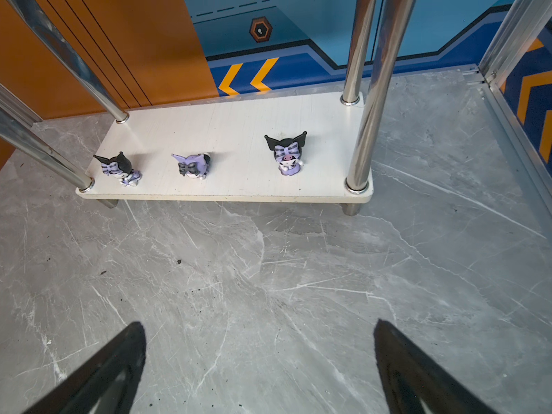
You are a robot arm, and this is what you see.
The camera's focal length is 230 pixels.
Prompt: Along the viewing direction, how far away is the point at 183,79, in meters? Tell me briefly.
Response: The camera is 0.555 m from the point at 183,79.

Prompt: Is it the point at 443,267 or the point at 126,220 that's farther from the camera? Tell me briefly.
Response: The point at 126,220, I'd say.

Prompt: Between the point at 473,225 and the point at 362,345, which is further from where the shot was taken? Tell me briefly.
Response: The point at 473,225 is further away.

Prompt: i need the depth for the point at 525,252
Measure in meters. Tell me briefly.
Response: I'd say 0.320 m.

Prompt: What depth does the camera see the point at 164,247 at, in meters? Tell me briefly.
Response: The depth is 0.393 m.

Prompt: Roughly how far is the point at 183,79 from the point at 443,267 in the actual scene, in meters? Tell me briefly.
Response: It's about 0.627 m.

